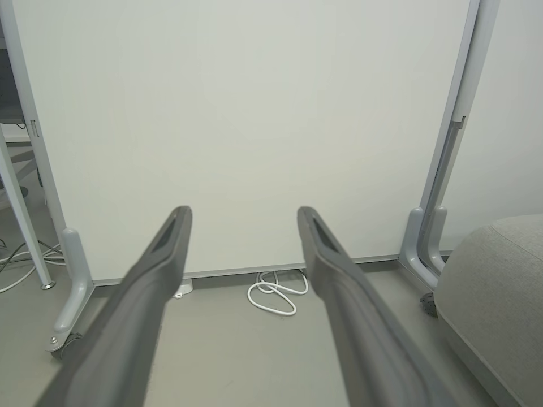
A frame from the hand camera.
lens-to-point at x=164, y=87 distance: 56.4cm
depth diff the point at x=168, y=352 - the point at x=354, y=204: -14.8cm
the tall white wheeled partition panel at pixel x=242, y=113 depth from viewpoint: 61.9cm
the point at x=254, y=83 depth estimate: 59.7cm
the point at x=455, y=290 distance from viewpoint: 59.1cm
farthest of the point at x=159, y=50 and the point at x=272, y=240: The point at x=272, y=240
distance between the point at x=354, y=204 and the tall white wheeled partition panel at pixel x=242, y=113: 39.8cm
